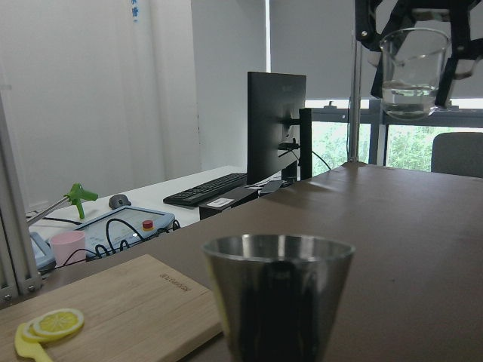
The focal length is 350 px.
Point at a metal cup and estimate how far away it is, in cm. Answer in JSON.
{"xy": [277, 283], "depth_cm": 14.6}
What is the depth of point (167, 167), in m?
2.659
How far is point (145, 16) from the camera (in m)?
2.395
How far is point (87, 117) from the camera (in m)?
2.499
